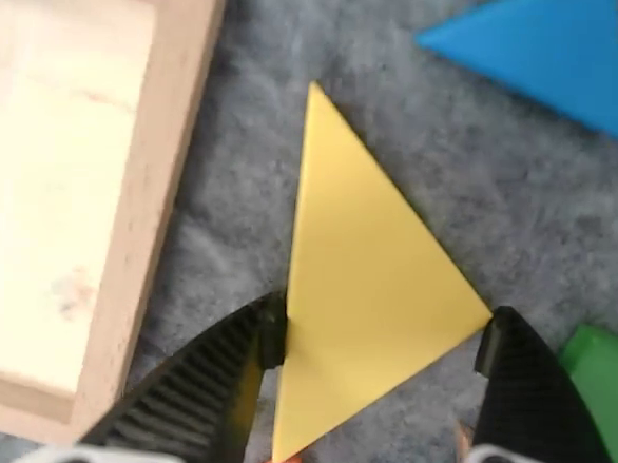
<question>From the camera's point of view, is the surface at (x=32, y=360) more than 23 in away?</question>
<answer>no</answer>
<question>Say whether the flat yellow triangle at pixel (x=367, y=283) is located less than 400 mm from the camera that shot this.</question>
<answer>yes</answer>
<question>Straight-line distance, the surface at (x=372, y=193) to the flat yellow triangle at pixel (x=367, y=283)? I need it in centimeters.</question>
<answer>4.5</answer>
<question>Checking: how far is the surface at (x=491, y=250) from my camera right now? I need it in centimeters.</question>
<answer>24.0</answer>
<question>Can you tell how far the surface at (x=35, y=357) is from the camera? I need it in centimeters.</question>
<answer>25.7</answer>
